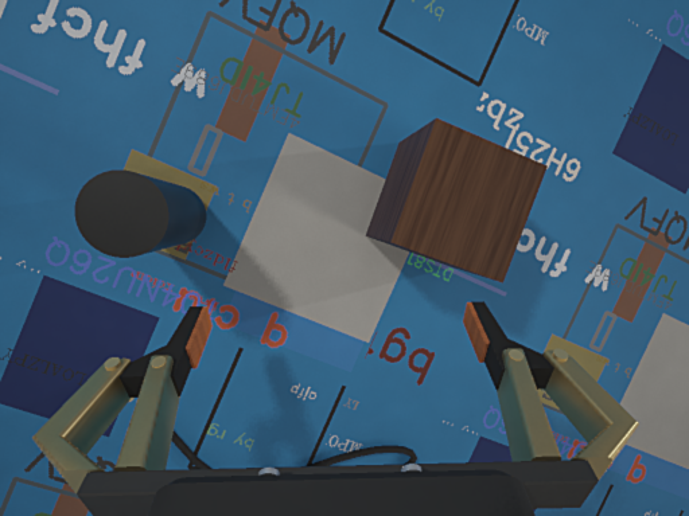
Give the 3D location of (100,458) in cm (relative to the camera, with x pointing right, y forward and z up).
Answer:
(-12.6, 20.1, -10.3)

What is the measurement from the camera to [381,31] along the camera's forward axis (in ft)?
0.651

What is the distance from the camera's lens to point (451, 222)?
0.160 meters

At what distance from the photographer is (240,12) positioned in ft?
0.616

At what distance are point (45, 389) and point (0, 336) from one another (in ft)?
0.107

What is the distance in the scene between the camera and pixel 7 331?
188 mm

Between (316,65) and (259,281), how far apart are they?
4.47 inches

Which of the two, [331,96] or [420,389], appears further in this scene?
[420,389]

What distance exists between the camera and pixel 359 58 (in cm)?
19.8

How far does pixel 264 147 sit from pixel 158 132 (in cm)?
5.1

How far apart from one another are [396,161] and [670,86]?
0.173m

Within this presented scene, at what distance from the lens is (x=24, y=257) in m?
0.185

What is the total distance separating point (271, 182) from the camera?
198 mm

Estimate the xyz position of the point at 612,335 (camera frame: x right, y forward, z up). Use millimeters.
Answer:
(163, 237, -47)

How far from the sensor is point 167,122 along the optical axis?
0.188 meters

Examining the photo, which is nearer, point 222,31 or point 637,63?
point 222,31

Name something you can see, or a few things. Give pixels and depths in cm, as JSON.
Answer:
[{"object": "cylinder", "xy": [136, 214], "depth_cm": 13.1}, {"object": "cube", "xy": [456, 199], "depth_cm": 15.9}]

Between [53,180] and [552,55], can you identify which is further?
[552,55]
